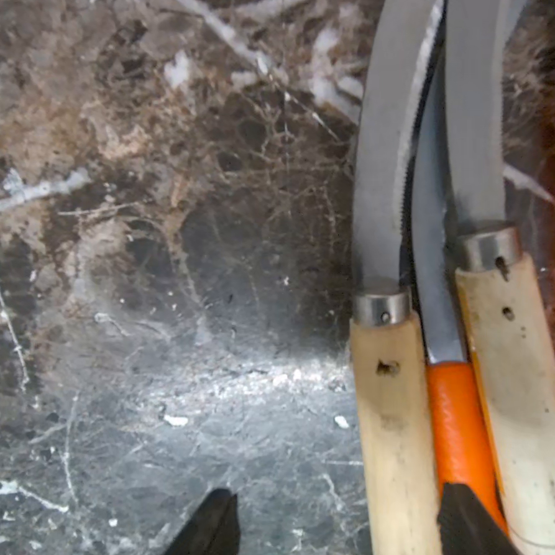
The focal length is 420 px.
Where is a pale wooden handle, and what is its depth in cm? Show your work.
Location: (385, 348)
Edge pixels: (366, 487), (437, 479)
Apparent size = sqrt((437 - 366)^2 + (487 - 479)^2) = 71 px
True size: about 2.1 cm
Distance = focal length * true size / apparent size = 420 * 2.1 / 71 = 12.4 cm
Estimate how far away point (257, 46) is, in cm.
11.6
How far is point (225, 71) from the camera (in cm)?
11.8
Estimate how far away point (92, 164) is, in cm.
12.5
